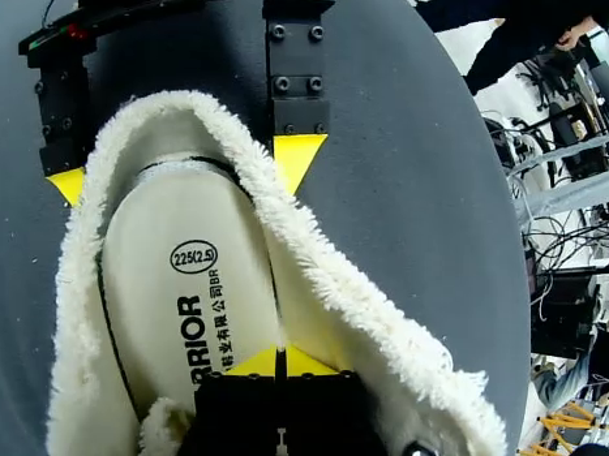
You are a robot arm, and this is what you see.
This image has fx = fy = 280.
camera to the insole located at x=178, y=296 distance pls Answer: 82 mm
So how far away from us is the spot at x=217, y=252 in this picture? Answer: 88 mm
What is the Euclidean distance between the insole located at x=178, y=296 and the spot at x=451, y=332? Answer: 160 mm
